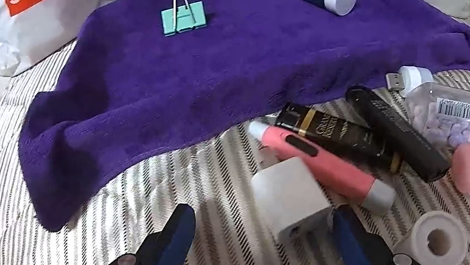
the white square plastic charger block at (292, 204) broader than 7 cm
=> No.
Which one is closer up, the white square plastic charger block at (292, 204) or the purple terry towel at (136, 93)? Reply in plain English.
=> In the depth comparison of the white square plastic charger block at (292, 204) and the purple terry towel at (136, 93), the closer one is the white square plastic charger block.
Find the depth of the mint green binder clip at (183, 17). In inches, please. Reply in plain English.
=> The camera sees the mint green binder clip at (183, 17) at a depth of 8.8 in.
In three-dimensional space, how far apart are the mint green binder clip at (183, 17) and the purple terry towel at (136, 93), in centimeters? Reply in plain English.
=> Straight-line distance, the mint green binder clip at (183, 17) to the purple terry towel at (136, 93): 9.4 cm.
